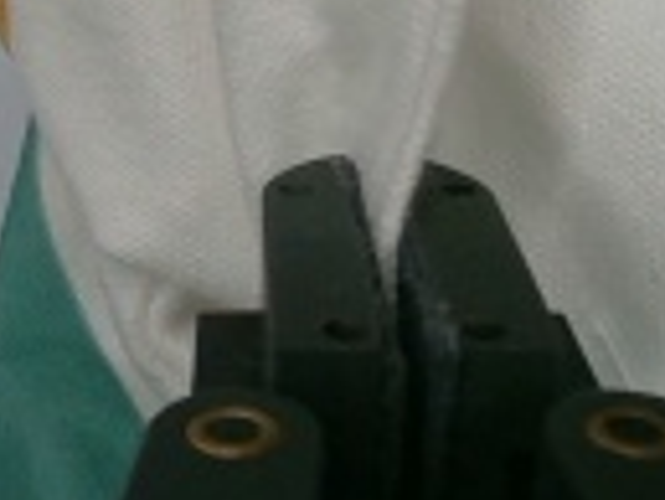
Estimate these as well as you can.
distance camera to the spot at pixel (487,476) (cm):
7.8
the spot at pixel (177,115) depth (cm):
10.8
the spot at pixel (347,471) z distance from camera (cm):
7.9
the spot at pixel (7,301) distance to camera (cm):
15.0
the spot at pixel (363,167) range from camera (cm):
9.8
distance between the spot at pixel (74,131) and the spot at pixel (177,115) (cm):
1.4
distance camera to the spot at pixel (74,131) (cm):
11.5
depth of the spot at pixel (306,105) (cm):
9.9
